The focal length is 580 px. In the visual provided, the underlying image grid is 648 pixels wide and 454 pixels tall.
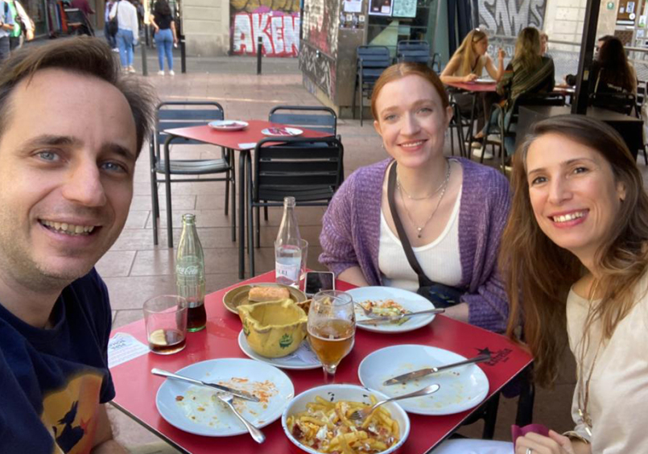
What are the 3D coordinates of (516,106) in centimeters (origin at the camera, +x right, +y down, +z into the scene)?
(232, -145, 701)

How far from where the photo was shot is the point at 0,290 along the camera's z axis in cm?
112

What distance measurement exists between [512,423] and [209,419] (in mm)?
1948

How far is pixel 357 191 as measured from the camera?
7.90 feet

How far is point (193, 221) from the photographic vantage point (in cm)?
193

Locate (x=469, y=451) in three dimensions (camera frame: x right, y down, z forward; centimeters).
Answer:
(40, 61, 158)

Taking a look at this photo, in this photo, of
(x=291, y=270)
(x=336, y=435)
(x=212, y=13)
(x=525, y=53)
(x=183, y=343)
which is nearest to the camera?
(x=336, y=435)

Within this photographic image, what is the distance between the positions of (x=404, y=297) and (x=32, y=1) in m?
23.6

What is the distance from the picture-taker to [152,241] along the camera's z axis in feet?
16.3

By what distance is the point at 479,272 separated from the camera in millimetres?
2259

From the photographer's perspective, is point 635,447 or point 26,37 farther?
point 26,37

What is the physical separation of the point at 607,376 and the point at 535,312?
0.37m

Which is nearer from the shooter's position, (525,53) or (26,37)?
(525,53)

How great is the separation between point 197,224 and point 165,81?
9.70m

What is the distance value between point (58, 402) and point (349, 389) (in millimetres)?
656

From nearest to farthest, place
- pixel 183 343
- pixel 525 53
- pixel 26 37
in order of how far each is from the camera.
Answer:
pixel 183 343 < pixel 525 53 < pixel 26 37

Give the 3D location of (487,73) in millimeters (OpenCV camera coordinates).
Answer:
(2753, -2585, 9783)

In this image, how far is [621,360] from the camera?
4.85 feet

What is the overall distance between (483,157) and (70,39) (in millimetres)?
7045

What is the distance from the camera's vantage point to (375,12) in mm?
10362

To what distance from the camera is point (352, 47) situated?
10351 millimetres

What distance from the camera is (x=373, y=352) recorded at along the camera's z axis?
1631 millimetres

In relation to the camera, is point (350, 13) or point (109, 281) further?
point (350, 13)
